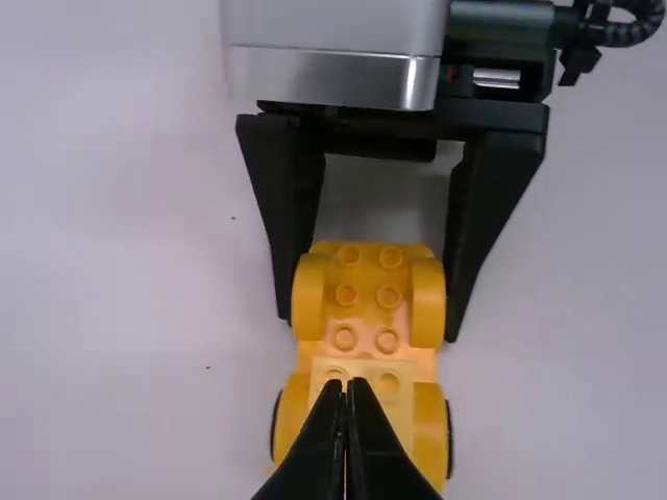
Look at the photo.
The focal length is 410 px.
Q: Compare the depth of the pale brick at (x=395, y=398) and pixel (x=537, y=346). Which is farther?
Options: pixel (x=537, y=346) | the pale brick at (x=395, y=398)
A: pixel (x=537, y=346)
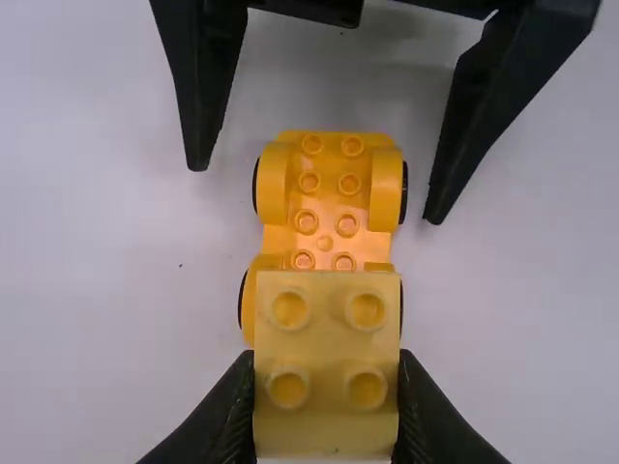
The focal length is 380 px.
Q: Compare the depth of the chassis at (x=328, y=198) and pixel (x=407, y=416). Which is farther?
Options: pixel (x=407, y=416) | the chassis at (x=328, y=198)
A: the chassis at (x=328, y=198)
